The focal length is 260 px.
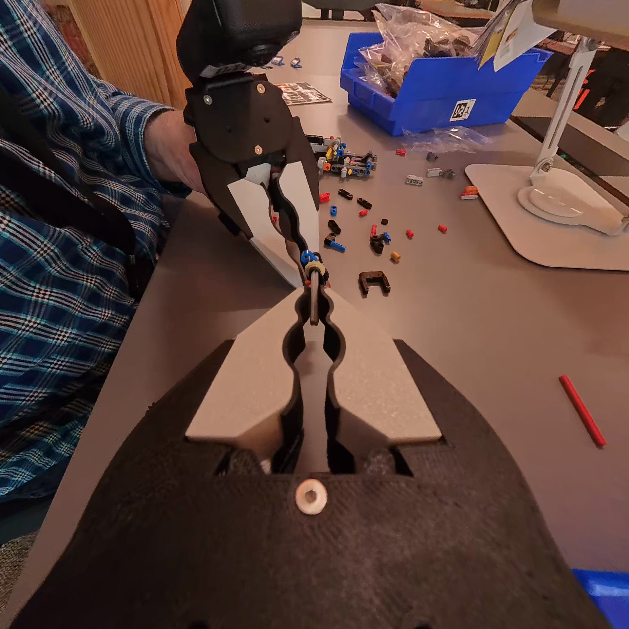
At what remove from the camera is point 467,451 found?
6.1 centimetres

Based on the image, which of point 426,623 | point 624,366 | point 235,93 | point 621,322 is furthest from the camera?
point 621,322

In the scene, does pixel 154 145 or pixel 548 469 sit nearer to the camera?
pixel 548 469

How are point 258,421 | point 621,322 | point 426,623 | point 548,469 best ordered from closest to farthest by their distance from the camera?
point 426,623 < point 258,421 < point 548,469 < point 621,322

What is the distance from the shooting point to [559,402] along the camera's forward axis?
188 mm

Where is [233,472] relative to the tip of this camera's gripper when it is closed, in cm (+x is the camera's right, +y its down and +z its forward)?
(-1.8, 4.9, -9.6)

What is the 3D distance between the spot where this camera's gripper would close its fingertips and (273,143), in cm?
12.8

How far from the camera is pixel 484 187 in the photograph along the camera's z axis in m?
0.362

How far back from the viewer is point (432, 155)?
0.410 meters

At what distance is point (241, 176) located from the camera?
0.661ft

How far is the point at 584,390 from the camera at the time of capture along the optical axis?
0.194 m

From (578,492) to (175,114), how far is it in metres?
0.399

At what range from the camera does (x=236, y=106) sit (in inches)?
7.39

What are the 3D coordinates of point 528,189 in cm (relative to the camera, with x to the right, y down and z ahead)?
(28.4, -16.6, 35.1)

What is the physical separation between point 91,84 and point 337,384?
0.314 meters

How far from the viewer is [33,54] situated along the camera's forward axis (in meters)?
0.162

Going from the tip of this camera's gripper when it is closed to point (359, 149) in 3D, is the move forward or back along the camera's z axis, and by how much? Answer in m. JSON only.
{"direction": "forward", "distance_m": 0.276}

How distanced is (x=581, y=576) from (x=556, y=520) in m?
0.040

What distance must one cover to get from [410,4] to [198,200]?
6.836 feet

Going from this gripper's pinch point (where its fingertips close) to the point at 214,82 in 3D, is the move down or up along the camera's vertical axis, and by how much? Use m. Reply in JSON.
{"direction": "up", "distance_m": 0.143}

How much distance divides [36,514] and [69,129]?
16.25 inches

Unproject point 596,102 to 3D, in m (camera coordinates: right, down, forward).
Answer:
(1.955, -1.467, 1.828)

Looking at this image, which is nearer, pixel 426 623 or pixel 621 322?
pixel 426 623

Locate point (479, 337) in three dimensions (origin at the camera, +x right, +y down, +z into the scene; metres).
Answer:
(0.137, 0.019, 0.219)

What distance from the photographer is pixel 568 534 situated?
0.144m

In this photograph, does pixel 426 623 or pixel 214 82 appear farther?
pixel 214 82

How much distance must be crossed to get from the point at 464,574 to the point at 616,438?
0.739ft
